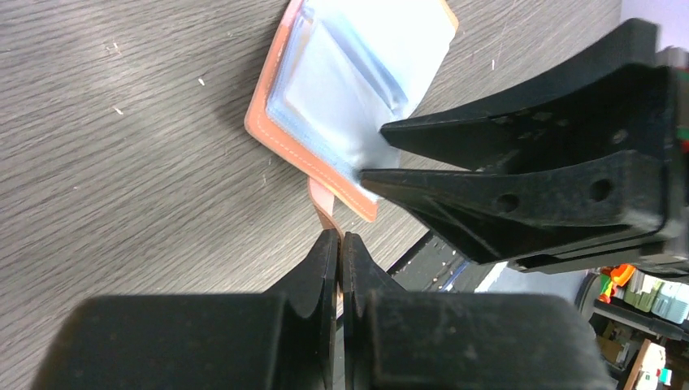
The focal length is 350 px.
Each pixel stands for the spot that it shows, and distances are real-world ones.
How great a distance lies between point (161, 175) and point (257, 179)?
0.149 ft

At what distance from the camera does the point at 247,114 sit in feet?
0.493

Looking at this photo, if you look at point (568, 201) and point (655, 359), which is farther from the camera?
point (655, 359)

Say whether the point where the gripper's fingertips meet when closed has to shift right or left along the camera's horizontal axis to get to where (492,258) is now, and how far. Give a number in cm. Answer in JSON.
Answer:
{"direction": "right", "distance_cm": 7.8}

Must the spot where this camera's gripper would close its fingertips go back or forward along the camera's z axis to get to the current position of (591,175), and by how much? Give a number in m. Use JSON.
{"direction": "back", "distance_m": 0.038}

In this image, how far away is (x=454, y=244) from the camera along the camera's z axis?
0.615 feet

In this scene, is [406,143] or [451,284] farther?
[451,284]

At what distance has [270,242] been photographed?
19.3 cm

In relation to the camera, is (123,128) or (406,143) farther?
(406,143)

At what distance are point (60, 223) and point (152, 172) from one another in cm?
3.6

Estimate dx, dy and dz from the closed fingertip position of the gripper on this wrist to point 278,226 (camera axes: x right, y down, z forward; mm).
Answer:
(-33, -2, 44)

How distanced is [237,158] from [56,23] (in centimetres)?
8.0

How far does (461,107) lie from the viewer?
17.2 centimetres

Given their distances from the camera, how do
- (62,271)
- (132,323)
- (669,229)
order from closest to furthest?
1. (132,323)
2. (669,229)
3. (62,271)

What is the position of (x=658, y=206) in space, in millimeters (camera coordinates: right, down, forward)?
(91, 3, 101)

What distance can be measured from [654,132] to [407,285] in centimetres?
20.7

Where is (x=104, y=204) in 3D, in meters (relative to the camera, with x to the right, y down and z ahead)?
(-0.095, 0.003, 0.137)

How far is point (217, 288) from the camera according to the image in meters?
0.178

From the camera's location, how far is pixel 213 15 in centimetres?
14.8

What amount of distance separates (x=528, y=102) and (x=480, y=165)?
2.13 inches

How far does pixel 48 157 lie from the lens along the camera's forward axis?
0.123 metres

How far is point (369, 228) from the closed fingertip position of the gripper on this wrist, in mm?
97

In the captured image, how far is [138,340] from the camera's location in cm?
3.1

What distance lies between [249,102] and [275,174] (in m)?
0.039

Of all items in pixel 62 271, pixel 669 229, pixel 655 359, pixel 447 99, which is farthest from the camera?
pixel 655 359

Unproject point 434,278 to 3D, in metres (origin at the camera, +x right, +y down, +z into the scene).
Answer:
(0.081, 0.074, 0.317)

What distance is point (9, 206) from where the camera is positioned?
0.119m
